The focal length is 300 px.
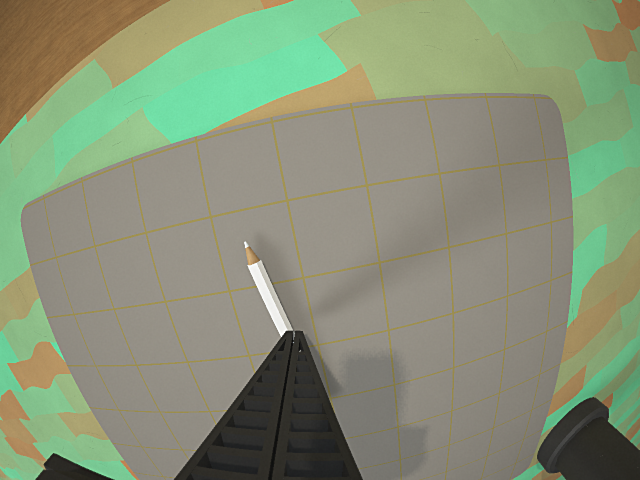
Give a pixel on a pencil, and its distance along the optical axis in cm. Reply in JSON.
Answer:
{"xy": [267, 291], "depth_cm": 14.2}

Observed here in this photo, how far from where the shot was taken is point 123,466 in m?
0.175

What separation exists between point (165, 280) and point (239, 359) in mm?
59

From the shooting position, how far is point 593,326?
0.554ft

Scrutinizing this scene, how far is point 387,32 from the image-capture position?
0.427 feet

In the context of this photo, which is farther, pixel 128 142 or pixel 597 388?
pixel 597 388

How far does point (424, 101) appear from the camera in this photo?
13.6 centimetres

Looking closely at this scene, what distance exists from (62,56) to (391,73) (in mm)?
1178

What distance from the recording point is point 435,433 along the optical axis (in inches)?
6.79

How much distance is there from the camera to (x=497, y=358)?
164 mm

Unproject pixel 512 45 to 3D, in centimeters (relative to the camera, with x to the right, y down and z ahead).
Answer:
(11.8, -11.9, 13.2)

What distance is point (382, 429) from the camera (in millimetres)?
169

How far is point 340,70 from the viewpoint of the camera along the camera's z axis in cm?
13.3

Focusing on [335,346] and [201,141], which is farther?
[335,346]

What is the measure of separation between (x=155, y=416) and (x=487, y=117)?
0.278m

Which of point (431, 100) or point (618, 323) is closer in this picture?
point (431, 100)

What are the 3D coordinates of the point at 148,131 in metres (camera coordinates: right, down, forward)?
(-0.090, -0.057, 0.134)

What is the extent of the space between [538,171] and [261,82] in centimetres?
16.3
